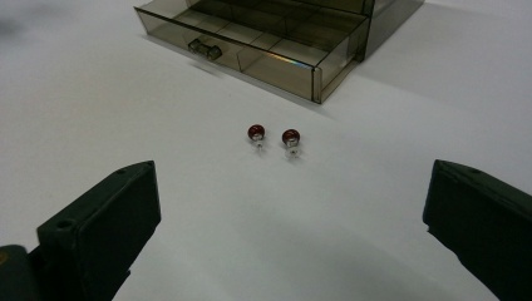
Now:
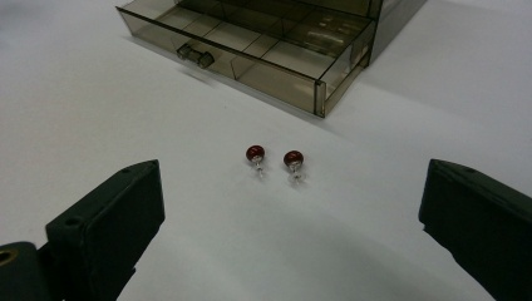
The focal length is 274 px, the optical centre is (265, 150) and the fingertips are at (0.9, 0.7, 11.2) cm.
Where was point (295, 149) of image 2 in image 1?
[293, 128]
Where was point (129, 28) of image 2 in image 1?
[145, 27]
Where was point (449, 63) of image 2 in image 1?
[442, 59]
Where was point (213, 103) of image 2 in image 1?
[220, 91]
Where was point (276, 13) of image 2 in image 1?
[280, 13]
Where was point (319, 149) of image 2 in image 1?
[315, 131]
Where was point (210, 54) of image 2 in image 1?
[218, 48]
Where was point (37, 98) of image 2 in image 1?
[57, 87]
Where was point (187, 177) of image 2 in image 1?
[192, 153]
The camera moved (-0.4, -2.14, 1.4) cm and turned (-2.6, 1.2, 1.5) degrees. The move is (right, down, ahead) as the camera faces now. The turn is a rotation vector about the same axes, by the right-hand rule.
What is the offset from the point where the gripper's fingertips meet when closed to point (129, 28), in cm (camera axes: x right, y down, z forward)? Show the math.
Match in image 1: (145, 27)
Lens distortion: small
With the camera's turn undone = (145, 27) rotated by (2.6, -1.2, -1.5) degrees = (132, 14)
Parallax in y = 14 - 28 = -14 px
Pixels from centre = 14 - 150 = -136 px
Depth = (focal length * move down - pixels from centre * move ahead) / parallax = (274 * (-2.14) - (-136) * 1.4) / (-14) = (-586.36 - (-190.4)) / (-14) = -395.96 / (-14) = 28.3 cm
Right of the camera: about -14.2 cm
Down from the camera: about -12.8 cm
Offset = (right, down, depth) - fingertips = (-14.2, -12.8, 28.3) - (0.9, 0.7, 11.2) = (-15.1, -13.5, 17.1) cm
If I closed now, would that point be between the fingertips? no
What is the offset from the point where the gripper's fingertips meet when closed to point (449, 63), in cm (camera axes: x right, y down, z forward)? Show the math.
Match in image 1: (442, 59)
Lens distortion: small
With the camera's turn undone = (442, 59) rotated by (2.6, -1.2, -1.5) degrees = (434, 42)
Parallax in y = 42 - 63 = -21 px
Pixels from centre = 42 - 150 = -108 px
Depth = (focal length * move down - pixels from centre * move ahead) / parallax = (274 * (-2.14) - (-108) * 1.4) / (-21) = (-586.36 - (-151.2)) / (-21) = -435.16 / (-21) = 20.7 cm
Right of the camera: about 14.1 cm
Down from the camera: about -6.7 cm
Offset = (right, down, depth) - fingertips = (14.1, -6.7, 20.7) - (0.9, 0.7, 11.2) = (13.2, -7.4, 9.5) cm
If I closed now, would that point be between the fingertips? no
